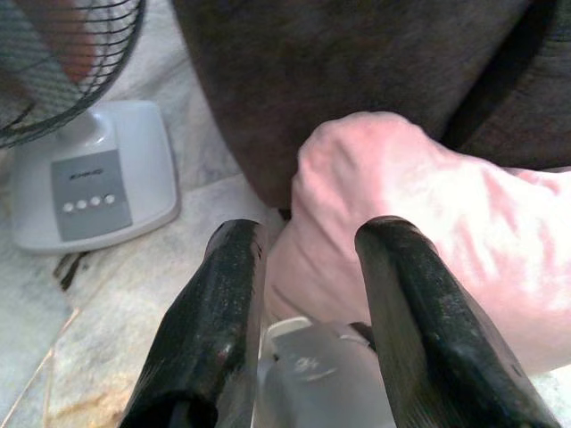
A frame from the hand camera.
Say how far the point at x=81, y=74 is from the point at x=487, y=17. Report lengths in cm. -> approximately 32.1cm
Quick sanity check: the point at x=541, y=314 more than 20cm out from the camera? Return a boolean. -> true
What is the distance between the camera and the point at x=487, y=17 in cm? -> approximately 22.9cm
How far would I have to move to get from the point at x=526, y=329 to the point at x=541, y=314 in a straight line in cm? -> approximately 1.9cm
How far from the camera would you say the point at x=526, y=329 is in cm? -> approximately 29.1cm
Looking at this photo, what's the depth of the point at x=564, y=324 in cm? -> approximately 29.0cm
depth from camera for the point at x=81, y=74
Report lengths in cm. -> approximately 31.7cm
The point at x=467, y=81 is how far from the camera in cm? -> approximately 28.1cm
